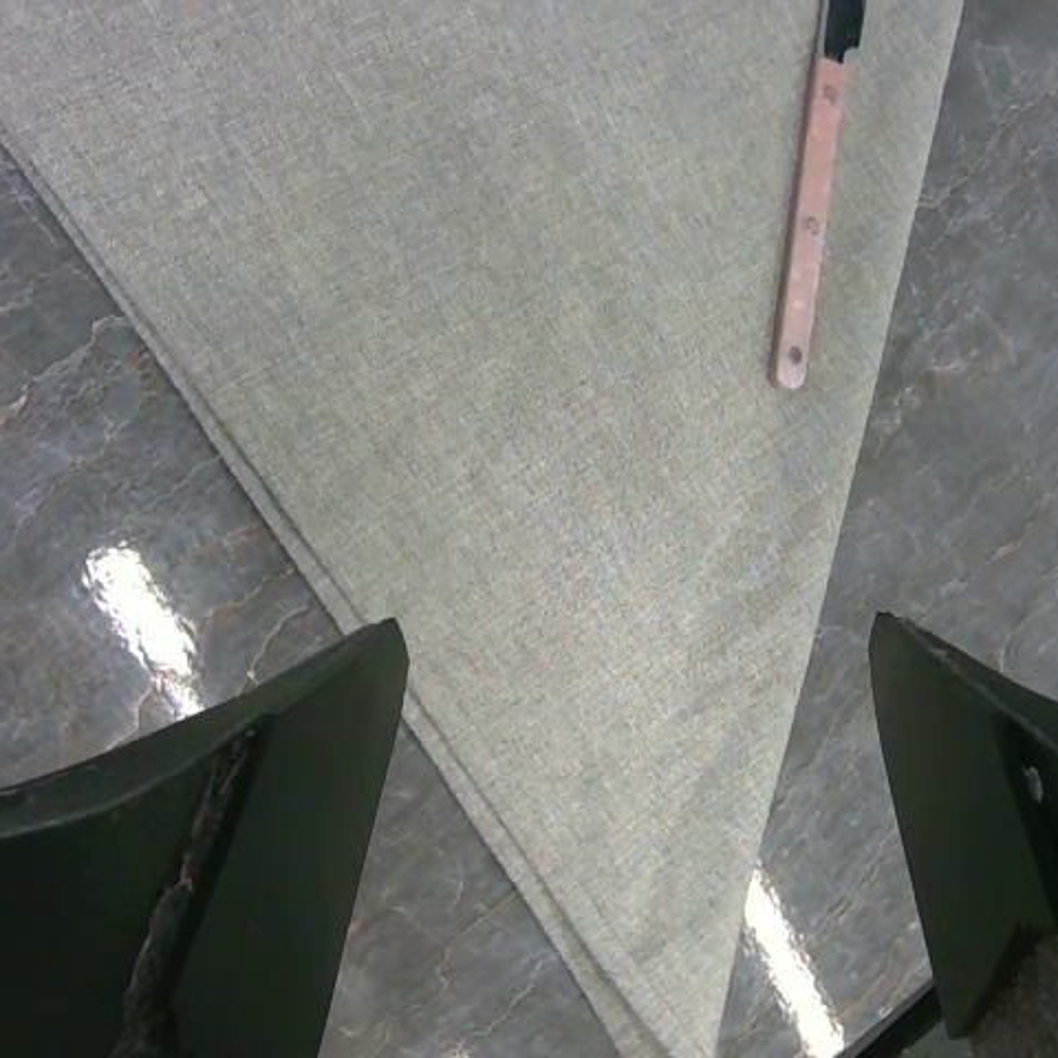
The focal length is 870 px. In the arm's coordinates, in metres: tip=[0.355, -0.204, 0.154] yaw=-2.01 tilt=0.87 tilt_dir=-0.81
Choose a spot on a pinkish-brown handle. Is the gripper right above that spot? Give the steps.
Pinkish-brown handle: at (825, 82)
Going straight down, the gripper lands at: (471, 557)
Gap right in the image ~ 0.127 m
Gap up in the image ~ 0.164 m
Image right, in the arm's axes = (cos(yaw), sin(yaw)) = (cos(-2.01), sin(-2.01)) = (-0.425, -0.905)
Image up, in the arm's axes = (-sin(yaw), cos(yaw)) = (0.905, -0.425)
Move = gap right * image right + gap up * image up = 0.127 * (-0.425, -0.905) + 0.164 * (0.905, -0.425) = (0.094, -0.185) m
Goal = tip + move = (0.355, -0.204) + (0.094, -0.185) = (0.449, -0.389) m
Distance to move = sqrt(0.094**2 + (-0.185)**2) = 0.208 m
Lined up (within 0.02 m)? 0.208 >= 0.02, so no
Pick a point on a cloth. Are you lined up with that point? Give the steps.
Cloth: at (444, 254)
Going straight down, the gripper lands at: (471, 557)
Gap right in the image ~ -0.008 m
Gap up in the image ~ 0.094 m
Image right, in the arm's axes = (cos(yaw), sin(yaw)) = (cos(-2.01), sin(-2.01)) = (-0.425, -0.905)
Image up, in the arm's axes = (-sin(yaw), cos(yaw)) = (0.905, -0.425)
Move = gap right * image right + gap up * image up = -0.008 * (-0.425, -0.905) + 0.094 * (0.905, -0.425) = (0.088, -0.033) m
Goal = tip + move = (0.355, -0.204) + (0.088, -0.033) = (0.443, -0.237) m
Distance to move = sqrt(0.088**2 + (-0.033)**2) = 0.094 m
Lined up (within 0.02 m)? 0.094 >= 0.02, so no
